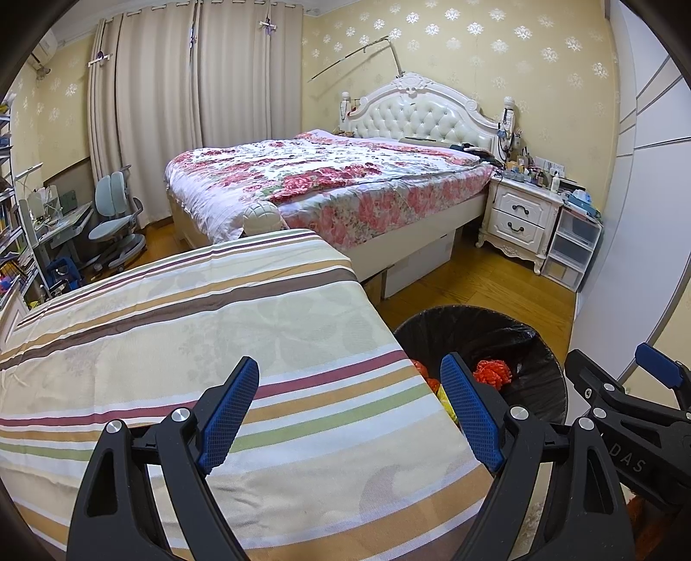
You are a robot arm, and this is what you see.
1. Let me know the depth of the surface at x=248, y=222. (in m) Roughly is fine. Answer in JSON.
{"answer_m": 0.54}
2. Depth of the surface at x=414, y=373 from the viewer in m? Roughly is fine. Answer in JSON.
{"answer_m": 0.22}
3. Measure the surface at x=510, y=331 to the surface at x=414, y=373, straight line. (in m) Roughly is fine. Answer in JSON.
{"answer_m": 0.24}
